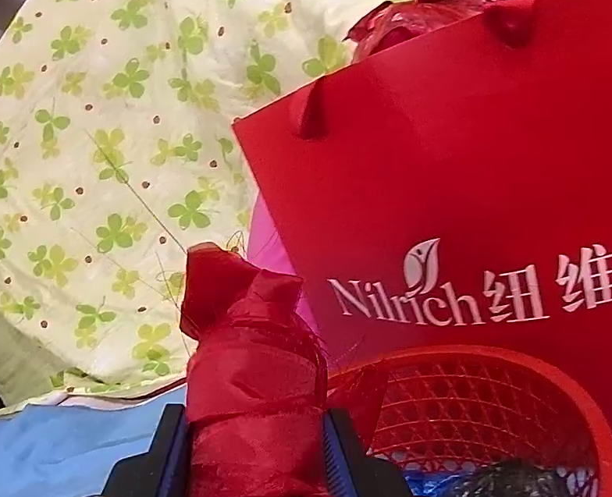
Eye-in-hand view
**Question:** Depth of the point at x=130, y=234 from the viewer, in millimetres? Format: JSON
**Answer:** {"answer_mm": 1124}

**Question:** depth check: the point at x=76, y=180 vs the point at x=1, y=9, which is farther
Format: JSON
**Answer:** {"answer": "point at x=1, y=9"}

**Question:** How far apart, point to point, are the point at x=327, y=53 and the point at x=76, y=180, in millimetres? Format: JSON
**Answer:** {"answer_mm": 770}

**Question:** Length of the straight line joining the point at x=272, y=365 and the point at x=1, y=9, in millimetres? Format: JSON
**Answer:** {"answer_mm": 4142}

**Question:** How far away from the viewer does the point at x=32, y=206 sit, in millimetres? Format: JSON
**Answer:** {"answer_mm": 1105}

